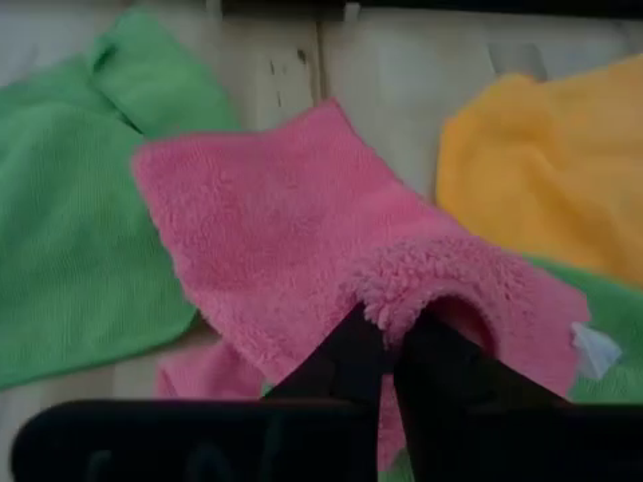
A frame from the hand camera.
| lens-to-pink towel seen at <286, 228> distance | 23.9 centimeters |
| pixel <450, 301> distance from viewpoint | 9.8 centimeters |
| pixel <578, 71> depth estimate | 34.0 centimeters |
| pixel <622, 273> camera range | 24.4 centimeters |
